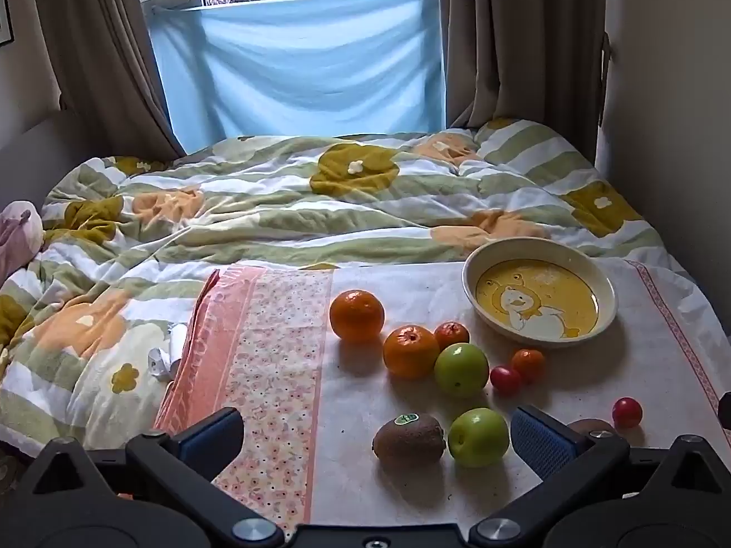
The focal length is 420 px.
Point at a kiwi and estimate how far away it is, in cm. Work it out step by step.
Location: (409, 440)
Opposite edges: (372, 442), (444, 438)
Apparent size = sqrt((444 - 372)^2 + (442 - 438)^2) = 72 px
Physical size: about 6.3 cm
Depth = focal length * physical size / apparent size = 420 * 6.3 / 72 = 36.8 cm
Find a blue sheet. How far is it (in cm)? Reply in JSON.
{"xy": [334, 64], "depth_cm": 142.3}
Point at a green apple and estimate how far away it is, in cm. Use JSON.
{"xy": [477, 435], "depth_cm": 32.9}
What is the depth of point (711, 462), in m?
0.07
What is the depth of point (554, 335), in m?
0.45
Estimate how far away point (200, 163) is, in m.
1.39
